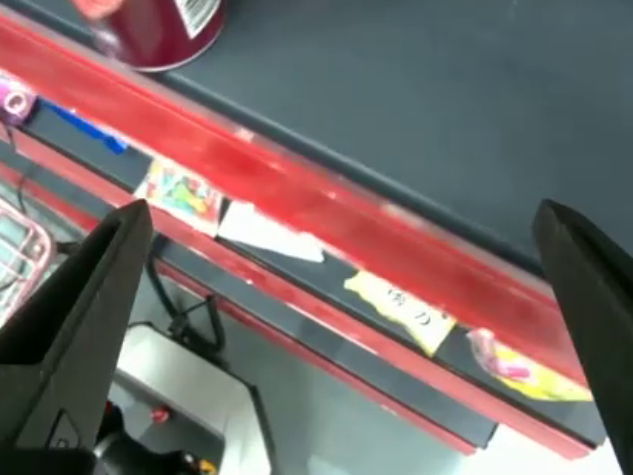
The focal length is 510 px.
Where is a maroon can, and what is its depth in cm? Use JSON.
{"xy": [146, 2], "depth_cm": 20.0}
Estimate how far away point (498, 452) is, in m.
0.990
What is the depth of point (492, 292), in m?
0.204
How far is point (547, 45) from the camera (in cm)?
23.0
